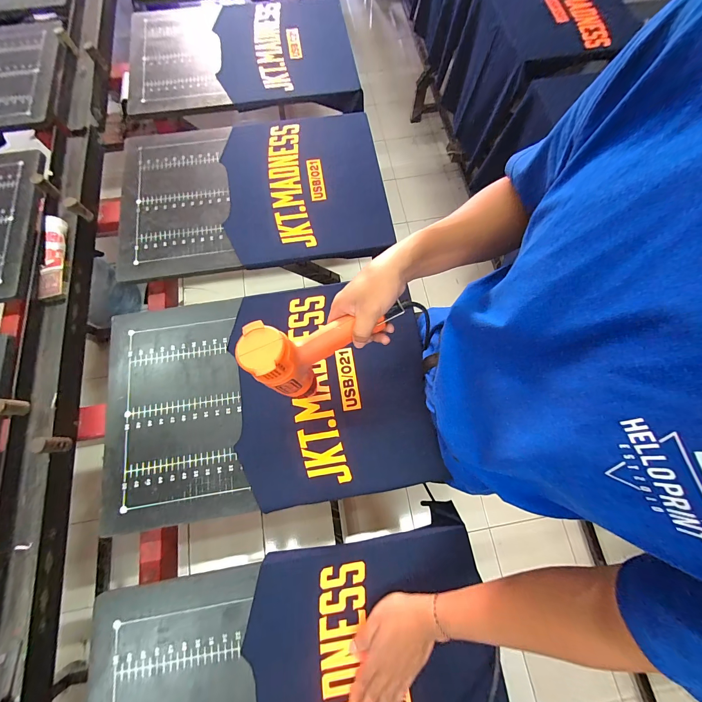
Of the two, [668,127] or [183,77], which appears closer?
[668,127]

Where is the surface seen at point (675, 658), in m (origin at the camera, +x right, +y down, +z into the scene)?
(0.251, 0.237, 0.237)

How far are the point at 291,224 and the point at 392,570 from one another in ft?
2.301

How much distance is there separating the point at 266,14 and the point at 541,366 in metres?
1.286

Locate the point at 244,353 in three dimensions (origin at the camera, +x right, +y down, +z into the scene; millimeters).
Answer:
(-125, 3, 360)

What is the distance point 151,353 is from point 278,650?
0.545 metres

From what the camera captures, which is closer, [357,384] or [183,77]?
[357,384]

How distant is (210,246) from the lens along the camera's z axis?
0.681 metres

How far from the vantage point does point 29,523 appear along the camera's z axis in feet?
1.688

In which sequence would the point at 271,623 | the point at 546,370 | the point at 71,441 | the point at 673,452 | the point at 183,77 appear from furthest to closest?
the point at 183,77, the point at 71,441, the point at 271,623, the point at 546,370, the point at 673,452

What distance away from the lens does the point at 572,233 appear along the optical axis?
24.2 centimetres

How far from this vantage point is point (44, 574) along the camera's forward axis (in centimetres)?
49.5

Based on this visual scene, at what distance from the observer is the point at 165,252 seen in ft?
2.197

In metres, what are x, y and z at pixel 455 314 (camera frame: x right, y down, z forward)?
(0.141, -0.049, 0.415)

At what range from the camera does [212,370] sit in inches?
23.08

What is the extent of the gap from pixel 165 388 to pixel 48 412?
0.692 feet

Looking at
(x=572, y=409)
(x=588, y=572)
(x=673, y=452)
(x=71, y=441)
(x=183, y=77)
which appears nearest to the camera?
(x=673, y=452)

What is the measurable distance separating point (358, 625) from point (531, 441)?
417 mm

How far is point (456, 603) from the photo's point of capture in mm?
421

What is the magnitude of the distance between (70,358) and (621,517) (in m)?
0.845

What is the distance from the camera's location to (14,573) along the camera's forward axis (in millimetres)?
495

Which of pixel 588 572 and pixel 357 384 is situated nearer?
pixel 588 572

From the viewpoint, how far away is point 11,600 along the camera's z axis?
48.3 centimetres
